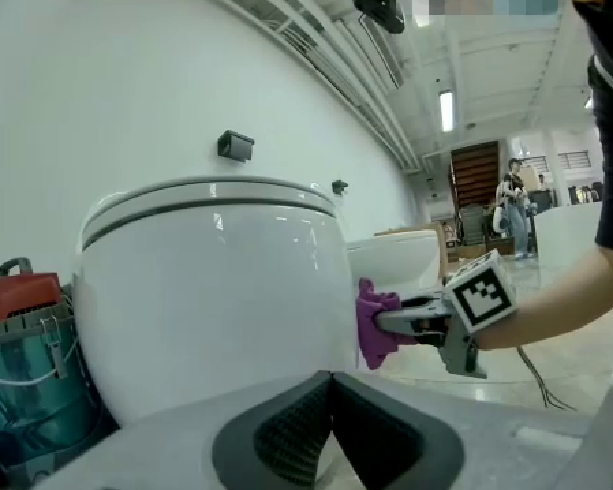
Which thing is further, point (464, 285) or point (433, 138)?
point (433, 138)

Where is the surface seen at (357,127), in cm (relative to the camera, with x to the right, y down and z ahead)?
(69.8, -174.3, 281.0)

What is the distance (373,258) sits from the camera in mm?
803

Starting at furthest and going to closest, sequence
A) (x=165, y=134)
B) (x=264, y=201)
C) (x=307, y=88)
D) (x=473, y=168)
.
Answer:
(x=473, y=168)
(x=307, y=88)
(x=165, y=134)
(x=264, y=201)

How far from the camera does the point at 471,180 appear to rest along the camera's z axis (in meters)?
4.590

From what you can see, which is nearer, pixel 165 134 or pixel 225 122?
pixel 165 134

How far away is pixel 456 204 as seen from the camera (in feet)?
16.244

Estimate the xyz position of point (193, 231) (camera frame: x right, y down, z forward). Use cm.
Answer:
(-8.1, -1.1, 14.1)

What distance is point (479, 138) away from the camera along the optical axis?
3557 millimetres

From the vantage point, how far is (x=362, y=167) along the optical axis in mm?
2684

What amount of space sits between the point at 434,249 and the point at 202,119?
1.321 metres

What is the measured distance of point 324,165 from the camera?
74.65 inches

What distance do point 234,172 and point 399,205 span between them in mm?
3798

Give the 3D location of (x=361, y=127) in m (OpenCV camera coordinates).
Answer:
(0.805, -1.855, 2.977)

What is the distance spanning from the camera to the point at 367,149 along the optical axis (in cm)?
302.6

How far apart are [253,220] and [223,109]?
132.2 cm

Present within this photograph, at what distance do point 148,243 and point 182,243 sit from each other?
0.096ft

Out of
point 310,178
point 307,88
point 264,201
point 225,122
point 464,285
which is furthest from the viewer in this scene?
point 307,88

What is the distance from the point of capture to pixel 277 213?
0.556 ft

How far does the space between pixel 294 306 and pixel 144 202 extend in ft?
0.464

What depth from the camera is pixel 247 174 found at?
119.5 centimetres

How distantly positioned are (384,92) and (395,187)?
6.470ft
